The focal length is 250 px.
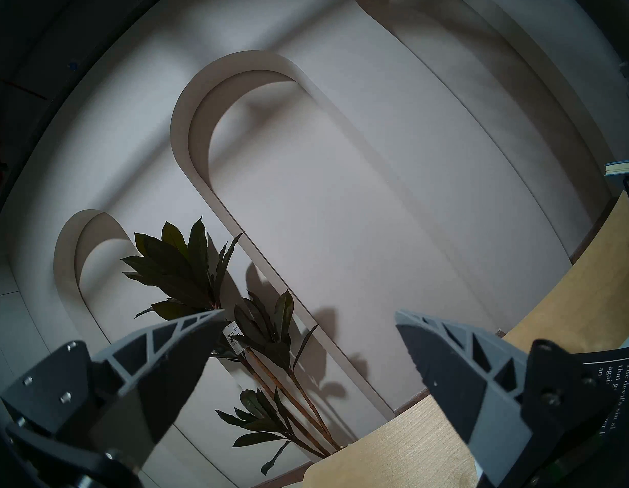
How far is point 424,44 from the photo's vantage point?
4.207 feet

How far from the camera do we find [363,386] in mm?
1286

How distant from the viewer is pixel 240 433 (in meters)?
1.429

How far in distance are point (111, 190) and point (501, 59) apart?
248.0 centimetres

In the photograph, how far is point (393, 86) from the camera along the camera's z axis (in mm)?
1129

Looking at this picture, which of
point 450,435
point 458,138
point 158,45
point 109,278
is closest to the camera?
point 450,435

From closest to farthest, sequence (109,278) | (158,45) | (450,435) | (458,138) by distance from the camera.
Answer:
(450,435) < (458,138) < (158,45) < (109,278)

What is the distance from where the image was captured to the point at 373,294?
4.488 ft

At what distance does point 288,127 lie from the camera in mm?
1370

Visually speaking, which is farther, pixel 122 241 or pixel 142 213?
pixel 122 241

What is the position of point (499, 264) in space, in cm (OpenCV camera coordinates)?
(90.1, 10.1, 111.9)

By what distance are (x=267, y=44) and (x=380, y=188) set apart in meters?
0.974

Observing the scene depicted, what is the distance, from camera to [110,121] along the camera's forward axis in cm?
126.4

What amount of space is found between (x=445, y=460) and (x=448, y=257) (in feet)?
4.010

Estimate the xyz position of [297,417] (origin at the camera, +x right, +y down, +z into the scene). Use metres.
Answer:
(-0.085, 0.890, 1.191)

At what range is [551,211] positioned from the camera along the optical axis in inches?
49.37

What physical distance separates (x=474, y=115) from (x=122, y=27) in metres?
2.339

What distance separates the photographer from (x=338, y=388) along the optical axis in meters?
1.218

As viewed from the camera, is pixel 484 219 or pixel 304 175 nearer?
pixel 484 219

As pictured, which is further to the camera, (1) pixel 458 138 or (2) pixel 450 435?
(1) pixel 458 138

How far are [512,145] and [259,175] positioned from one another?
58.32 inches

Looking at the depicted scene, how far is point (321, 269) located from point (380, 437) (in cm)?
104.7

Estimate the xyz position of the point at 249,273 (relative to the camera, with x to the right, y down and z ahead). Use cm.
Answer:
(-32.2, 14.6, 122.2)
